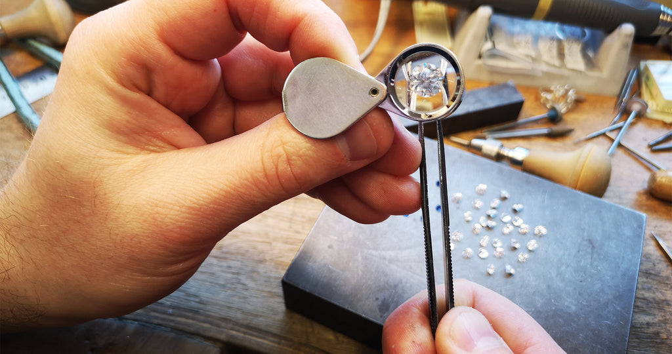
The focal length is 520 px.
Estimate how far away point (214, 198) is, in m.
0.155
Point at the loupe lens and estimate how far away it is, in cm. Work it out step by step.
Pixel: (426, 83)
Endpoints: (415, 46), (437, 118)
Apparent size = sqrt((437 - 415)**2 + (118 - 46)**2) = 75 px
True size ~ 2.3 cm
Depth = focal length * true size / apparent size = 520 * 2.3 / 75 = 15.9 cm
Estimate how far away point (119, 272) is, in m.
0.166
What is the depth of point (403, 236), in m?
0.218
